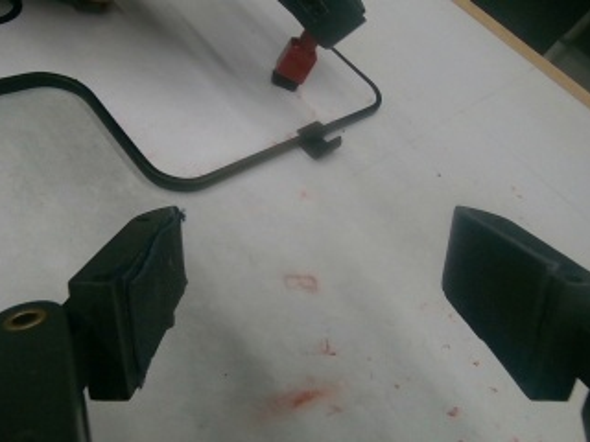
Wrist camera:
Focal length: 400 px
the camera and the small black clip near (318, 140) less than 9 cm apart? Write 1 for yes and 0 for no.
0
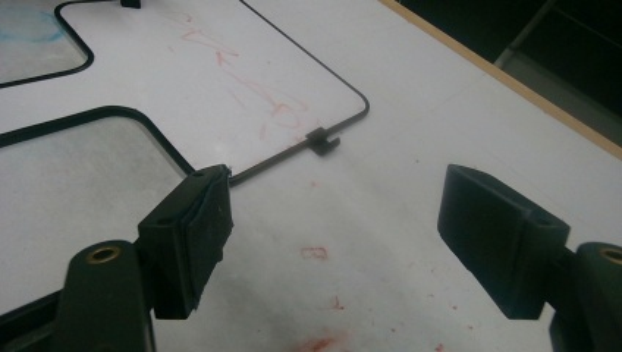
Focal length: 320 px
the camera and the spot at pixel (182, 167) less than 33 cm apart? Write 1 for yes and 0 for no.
1
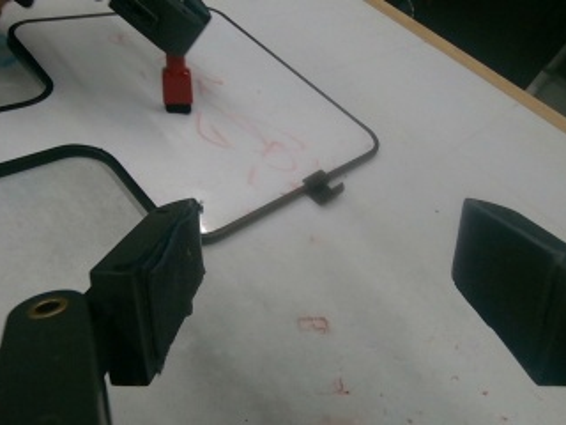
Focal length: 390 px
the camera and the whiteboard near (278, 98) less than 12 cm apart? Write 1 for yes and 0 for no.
0
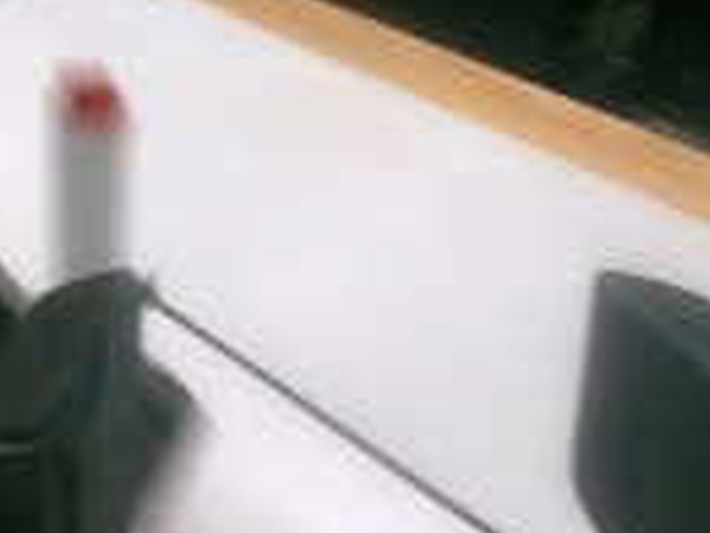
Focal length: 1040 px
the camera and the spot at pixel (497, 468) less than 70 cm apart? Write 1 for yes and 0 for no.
1
